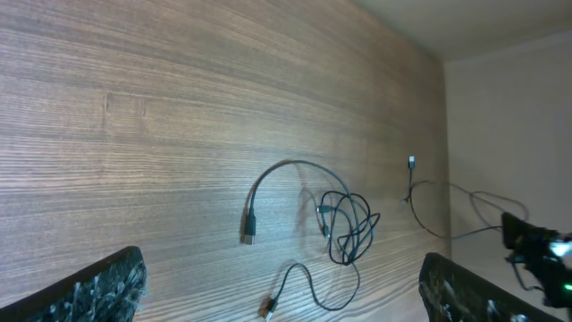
What's the along-axis gap between the gripper tips and the small plug @ [251, 219], in centimetres? Roughly is fine. Answer in JSON.
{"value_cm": 25}
Is the small plug @ [251, 219] left or right of the gripper, and by how much, in centimetres? Roughly is fine. Answer in JSON. Positive means right.
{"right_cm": -5}
